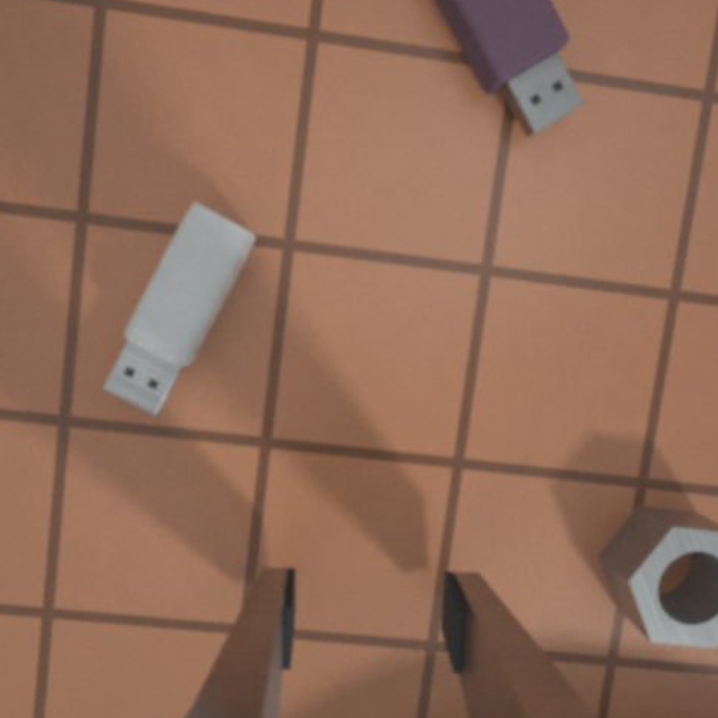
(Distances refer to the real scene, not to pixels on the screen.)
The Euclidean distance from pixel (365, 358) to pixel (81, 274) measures 0.064 meters.
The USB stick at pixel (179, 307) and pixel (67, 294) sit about 0.028 meters from each other.
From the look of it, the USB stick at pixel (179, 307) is 0.119 meters from the camera.
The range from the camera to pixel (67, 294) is 0.127 meters.
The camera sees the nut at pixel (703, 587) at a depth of 0.141 meters.
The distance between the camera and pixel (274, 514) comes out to 0.136 meters.
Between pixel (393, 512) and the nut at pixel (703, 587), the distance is 0.072 meters.
